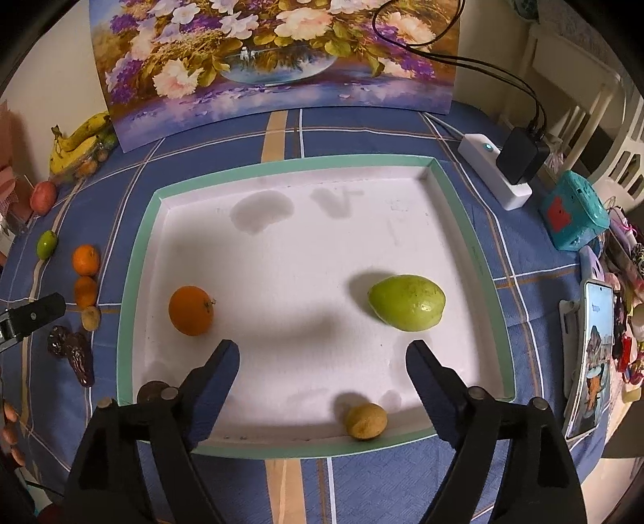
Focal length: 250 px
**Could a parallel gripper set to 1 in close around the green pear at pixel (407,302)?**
No

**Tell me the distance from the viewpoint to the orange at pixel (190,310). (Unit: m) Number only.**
0.152

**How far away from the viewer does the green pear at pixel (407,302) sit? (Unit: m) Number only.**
0.147

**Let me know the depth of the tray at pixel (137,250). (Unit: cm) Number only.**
17.9

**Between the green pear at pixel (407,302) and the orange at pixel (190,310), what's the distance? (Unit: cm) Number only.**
14.4

